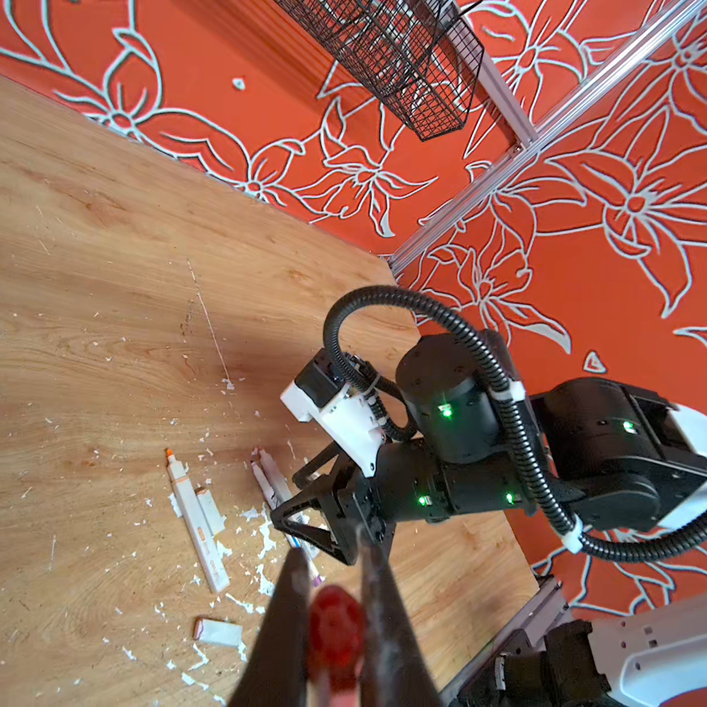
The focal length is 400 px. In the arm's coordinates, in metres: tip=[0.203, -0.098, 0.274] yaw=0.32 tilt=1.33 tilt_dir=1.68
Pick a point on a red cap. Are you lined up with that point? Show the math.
Red cap: pixel (337, 625)
Where the gripper would land if it went straight down: (37, 691)
Offset right in the picture ~ -0.006 m (as if seen from straight overhead; perspective puts the point's pixel right of the landing spot)
Offset up in the picture ~ -0.013 m (as if seen from straight overhead; perspective puts the point's pixel above the landing spot)
Picture right, in the arm's axes = (cos(yaw), sin(yaw)) = (cos(0.32), sin(0.32)) = (0.949, 0.315)
Picture up, in the arm's axes = (-sin(yaw), cos(yaw)) = (-0.315, 0.949)
Move = offset right * picture right + offset up * picture up = -0.006 * (0.949, 0.315) + (-0.013) * (-0.315, 0.949) = (-0.002, -0.014) m
New position = tip + move = (0.203, -0.098) + (-0.002, -0.014) = (0.201, -0.112) m
Length of the move = sqrt((-0.002)**2 + (-0.014)**2) = 0.014 m
Lined up (within 0.02 m)? 0.014 < 0.02, so yes
